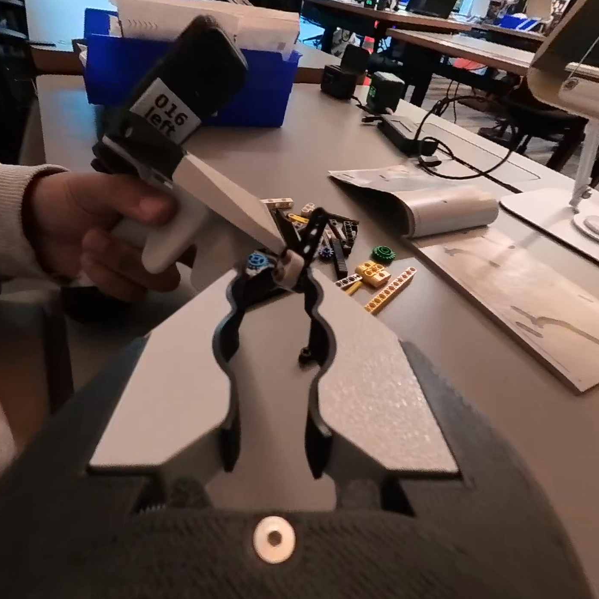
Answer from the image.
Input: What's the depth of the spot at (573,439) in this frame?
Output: 230 millimetres
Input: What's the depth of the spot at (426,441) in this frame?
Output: 70 millimetres
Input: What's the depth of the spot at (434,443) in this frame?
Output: 69 millimetres
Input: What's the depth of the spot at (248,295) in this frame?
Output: 166 millimetres
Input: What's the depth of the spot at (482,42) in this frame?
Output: 2223 millimetres
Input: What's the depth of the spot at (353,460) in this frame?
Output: 68 millimetres
